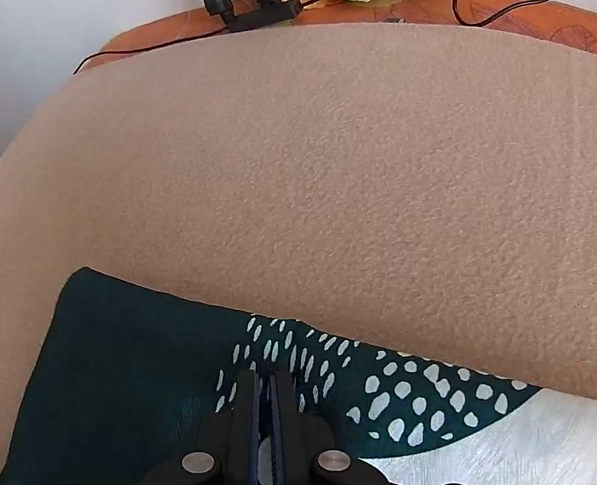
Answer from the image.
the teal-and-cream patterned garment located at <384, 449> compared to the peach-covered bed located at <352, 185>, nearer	The teal-and-cream patterned garment.
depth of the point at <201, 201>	20.4 centimetres.
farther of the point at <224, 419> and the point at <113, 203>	The point at <113, 203>.
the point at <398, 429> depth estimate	9.9 centimetres.
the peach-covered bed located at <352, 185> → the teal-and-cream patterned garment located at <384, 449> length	11.6 centimetres.
